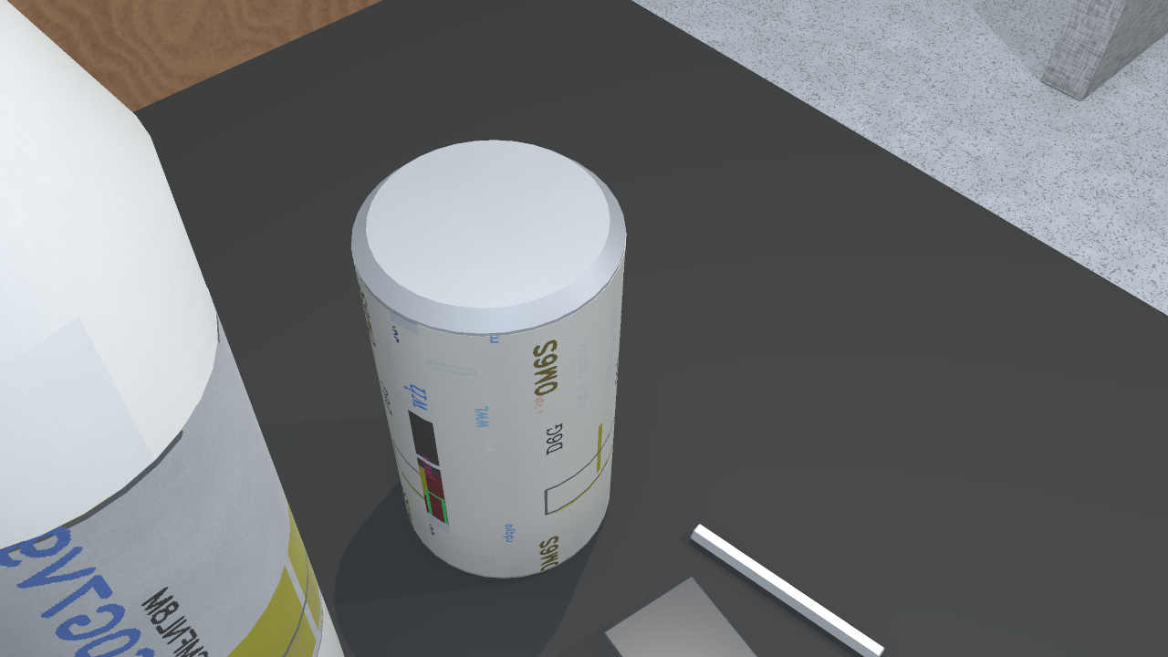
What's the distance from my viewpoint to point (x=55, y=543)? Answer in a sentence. The depth is 16.5 centimeters.
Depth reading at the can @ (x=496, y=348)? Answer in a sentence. It's about 23.7 centimeters away.
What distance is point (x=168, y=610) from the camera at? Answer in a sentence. Point (x=168, y=610) sits about 19.5 centimeters away.
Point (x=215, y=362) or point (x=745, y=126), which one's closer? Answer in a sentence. Point (x=215, y=362) is nearer.
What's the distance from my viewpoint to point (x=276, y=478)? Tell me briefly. 23.3 centimeters from the camera.
